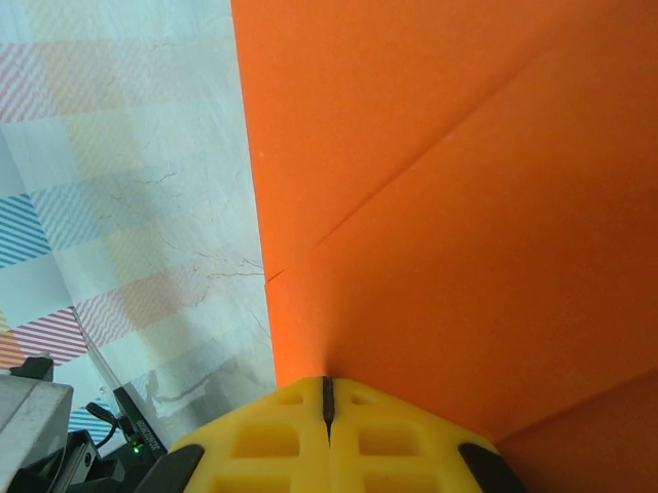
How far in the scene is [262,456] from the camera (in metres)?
0.071

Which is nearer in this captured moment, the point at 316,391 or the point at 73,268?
the point at 316,391

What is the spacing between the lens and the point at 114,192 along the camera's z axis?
7.16 inches

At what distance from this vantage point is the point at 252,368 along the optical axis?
0.430ft

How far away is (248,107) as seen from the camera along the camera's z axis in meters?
0.081

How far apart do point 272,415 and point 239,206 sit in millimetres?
50

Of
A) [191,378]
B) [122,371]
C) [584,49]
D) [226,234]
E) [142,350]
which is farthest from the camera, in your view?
[122,371]

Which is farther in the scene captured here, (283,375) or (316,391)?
(283,375)

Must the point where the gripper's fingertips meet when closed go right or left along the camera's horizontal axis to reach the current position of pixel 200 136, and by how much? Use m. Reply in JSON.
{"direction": "left", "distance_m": 0.032}

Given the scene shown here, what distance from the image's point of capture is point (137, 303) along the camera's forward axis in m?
0.230

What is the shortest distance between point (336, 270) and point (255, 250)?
1.27 inches

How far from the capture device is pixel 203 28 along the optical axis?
0.275ft

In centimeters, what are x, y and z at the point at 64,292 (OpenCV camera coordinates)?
(-37.3, 6.4, 57.5)

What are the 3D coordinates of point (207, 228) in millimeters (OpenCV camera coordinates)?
(-34, -6, 118)

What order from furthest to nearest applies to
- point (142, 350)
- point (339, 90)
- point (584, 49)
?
point (142, 350)
point (339, 90)
point (584, 49)

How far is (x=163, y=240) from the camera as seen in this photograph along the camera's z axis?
6.02 inches

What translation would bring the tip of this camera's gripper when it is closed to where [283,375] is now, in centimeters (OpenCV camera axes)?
(-1.3, 0.0, 1.9)

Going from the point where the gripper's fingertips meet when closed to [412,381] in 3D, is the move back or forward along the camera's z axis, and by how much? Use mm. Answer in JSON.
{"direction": "back", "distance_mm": 21}

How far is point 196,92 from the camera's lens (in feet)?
0.312

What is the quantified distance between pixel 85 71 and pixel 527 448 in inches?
7.11

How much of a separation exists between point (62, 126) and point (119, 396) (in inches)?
12.63

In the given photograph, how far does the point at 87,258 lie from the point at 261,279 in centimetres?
26.0

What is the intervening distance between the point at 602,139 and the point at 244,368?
12.3cm

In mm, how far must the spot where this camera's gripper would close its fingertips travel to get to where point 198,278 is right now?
69

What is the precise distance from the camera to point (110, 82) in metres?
0.137

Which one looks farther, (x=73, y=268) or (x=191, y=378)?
(x=73, y=268)

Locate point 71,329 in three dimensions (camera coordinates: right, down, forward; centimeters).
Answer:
(-37.6, 12.1, 59.5)
